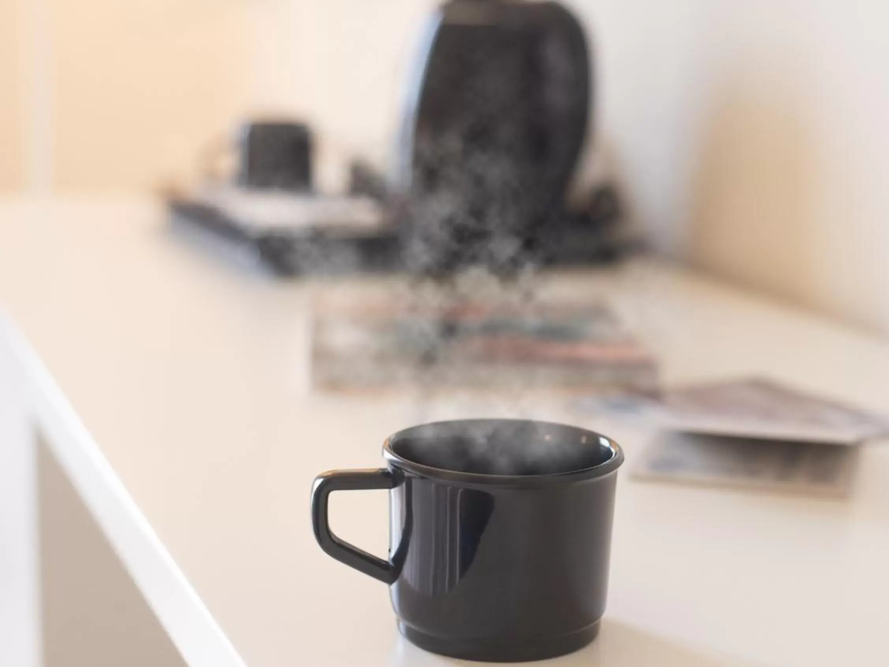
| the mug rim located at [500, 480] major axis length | 0.088 m. |
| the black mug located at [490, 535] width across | 0.109 m. |
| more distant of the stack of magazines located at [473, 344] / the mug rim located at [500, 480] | The stack of magazines. |
